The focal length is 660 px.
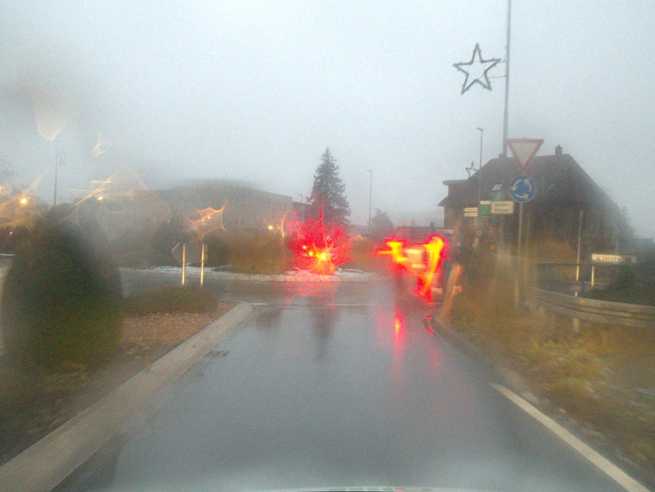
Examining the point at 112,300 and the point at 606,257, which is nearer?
the point at 112,300

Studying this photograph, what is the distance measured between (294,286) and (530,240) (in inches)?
969

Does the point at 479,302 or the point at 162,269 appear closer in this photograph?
the point at 479,302

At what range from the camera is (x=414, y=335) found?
21.0m

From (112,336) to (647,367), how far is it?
20.5ft

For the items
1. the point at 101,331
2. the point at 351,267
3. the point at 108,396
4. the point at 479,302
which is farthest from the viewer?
the point at 351,267

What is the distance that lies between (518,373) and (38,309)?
5476mm

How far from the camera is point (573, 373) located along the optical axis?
7.81 metres

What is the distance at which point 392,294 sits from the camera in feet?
69.1

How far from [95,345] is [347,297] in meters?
23.9

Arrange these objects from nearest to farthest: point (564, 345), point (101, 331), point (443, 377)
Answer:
point (101, 331) < point (443, 377) < point (564, 345)

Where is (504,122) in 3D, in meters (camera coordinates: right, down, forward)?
(3.93, -2.61, 14.56)

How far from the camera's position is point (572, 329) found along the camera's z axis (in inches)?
414

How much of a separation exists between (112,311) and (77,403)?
1587 millimetres

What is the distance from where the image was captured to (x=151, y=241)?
25.6 m

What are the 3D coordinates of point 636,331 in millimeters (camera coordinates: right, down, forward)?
(4597, 1214, 9705)

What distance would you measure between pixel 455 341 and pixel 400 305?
413 inches

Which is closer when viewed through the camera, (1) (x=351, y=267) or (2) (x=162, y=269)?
(2) (x=162, y=269)

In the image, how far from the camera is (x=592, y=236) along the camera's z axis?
30.2m

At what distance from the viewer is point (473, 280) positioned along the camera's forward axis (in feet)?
55.2

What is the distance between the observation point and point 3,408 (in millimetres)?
4985

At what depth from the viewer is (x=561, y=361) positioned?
822cm

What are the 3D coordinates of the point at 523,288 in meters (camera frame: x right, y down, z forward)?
(4.94, 1.02, 16.52)
